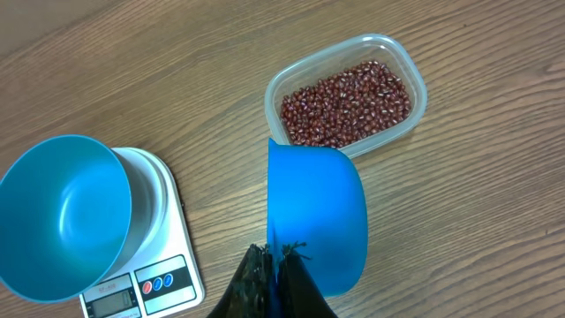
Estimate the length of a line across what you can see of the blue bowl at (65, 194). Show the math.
Real size: about 16.6 cm
Edges: (65, 135), (65, 299)
Size in the image = 299 - 135 = 164 px
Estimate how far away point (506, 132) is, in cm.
33.2
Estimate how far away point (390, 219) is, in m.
0.333
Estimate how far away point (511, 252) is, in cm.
30.6
